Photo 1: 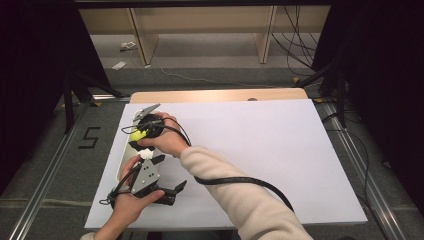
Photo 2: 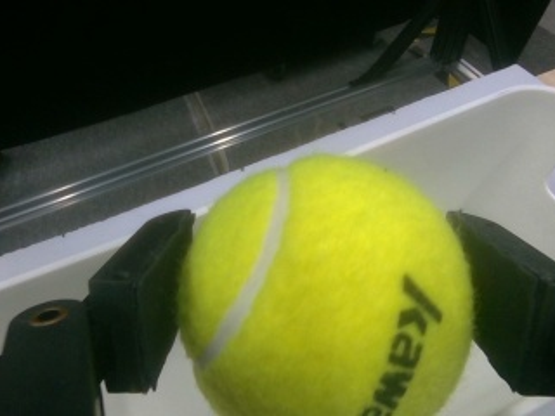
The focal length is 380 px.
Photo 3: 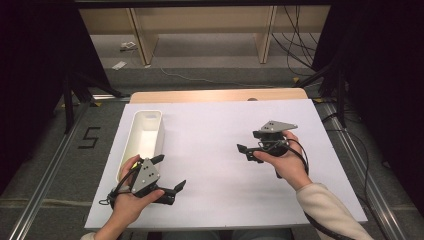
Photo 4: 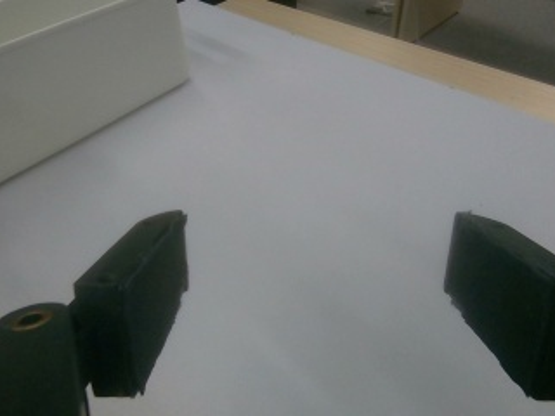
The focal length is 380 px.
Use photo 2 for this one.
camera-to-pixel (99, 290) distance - 6.4 cm
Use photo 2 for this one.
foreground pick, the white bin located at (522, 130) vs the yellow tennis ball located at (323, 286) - The yellow tennis ball
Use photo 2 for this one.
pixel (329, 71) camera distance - 140.9 cm
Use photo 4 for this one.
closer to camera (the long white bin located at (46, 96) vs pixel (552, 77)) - The long white bin located at (46, 96)
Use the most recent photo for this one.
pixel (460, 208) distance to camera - 25.8 cm
